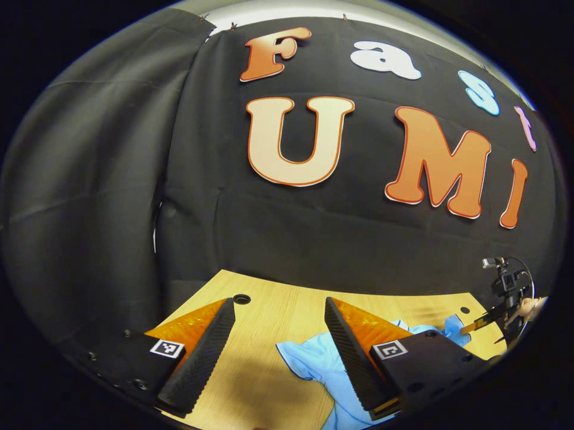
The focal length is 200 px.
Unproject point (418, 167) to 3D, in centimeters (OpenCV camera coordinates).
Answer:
(36.0, -15.0, 42.0)

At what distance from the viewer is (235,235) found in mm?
633

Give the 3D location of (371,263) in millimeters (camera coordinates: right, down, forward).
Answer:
(269, 173, 546)

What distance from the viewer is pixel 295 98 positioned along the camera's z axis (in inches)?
18.38

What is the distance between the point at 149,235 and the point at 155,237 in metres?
0.092

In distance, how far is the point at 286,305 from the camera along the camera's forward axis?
0.529 meters

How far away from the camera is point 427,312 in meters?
0.452

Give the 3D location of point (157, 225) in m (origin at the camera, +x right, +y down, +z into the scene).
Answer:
(-0.437, 0.037, 0.540)

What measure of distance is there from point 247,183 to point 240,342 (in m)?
0.515

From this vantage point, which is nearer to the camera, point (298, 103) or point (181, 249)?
point (298, 103)

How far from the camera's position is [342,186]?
50.1 centimetres

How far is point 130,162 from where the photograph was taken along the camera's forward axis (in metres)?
0.382

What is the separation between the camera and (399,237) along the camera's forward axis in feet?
1.642

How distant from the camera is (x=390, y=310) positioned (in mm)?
495

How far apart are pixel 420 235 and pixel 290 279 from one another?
1.521ft

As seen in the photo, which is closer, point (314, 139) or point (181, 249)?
point (314, 139)

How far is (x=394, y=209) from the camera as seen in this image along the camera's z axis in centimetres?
48.1

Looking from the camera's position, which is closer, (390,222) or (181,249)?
(390,222)

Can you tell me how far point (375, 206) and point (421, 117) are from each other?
1.094ft

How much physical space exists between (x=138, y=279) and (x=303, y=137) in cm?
69.6

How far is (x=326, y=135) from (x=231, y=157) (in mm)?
311
